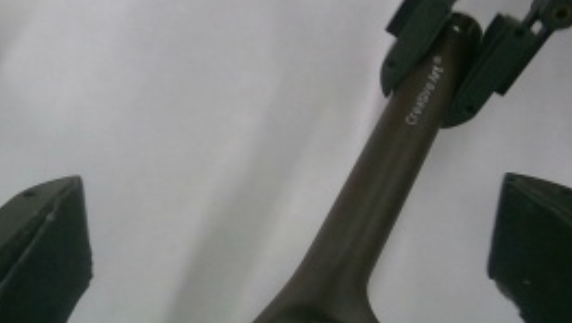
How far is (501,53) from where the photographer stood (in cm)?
15.5

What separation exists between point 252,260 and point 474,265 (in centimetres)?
9.4

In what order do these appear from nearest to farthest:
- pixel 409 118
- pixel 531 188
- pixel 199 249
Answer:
pixel 531 188, pixel 409 118, pixel 199 249

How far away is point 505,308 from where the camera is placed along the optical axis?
0.200 metres

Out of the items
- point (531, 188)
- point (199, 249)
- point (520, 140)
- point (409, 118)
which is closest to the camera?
point (531, 188)

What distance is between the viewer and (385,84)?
169mm

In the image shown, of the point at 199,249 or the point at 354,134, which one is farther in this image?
the point at 354,134

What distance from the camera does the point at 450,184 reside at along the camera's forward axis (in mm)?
217

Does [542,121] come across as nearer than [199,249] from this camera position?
No

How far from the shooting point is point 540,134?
0.237 metres

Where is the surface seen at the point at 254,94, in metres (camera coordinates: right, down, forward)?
(-0.015, -0.030, 0.215)

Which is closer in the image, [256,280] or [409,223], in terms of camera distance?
[256,280]

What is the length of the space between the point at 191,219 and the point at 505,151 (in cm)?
14.8

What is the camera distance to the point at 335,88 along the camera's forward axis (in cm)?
22.5

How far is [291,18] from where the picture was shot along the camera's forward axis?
9.28 inches

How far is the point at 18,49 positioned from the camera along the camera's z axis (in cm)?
20.0

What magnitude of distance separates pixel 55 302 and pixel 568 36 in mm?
279

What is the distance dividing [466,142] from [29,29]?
0.678 feet

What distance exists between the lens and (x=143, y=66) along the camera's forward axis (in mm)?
209

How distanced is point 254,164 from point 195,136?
0.028 meters

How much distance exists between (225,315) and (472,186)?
0.123m

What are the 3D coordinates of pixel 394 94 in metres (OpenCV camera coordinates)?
(0.036, -0.022, 0.163)

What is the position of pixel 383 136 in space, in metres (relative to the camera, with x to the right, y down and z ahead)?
(0.030, -0.008, 0.152)
